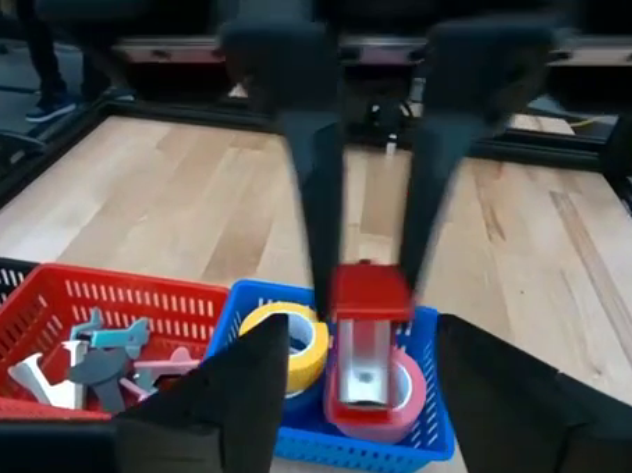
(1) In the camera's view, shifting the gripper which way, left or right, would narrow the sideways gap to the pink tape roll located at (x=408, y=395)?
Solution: right
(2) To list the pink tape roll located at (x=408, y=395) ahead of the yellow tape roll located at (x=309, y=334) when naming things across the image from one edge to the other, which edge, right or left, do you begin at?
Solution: right
